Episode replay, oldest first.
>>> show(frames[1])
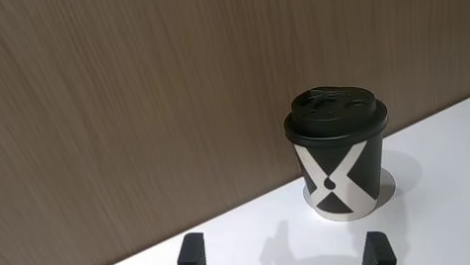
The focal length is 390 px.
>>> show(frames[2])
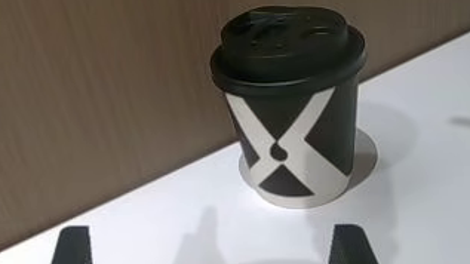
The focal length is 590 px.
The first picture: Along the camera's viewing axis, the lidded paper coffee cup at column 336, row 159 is 31 cm out.
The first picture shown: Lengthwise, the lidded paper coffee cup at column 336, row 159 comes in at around 12 cm.
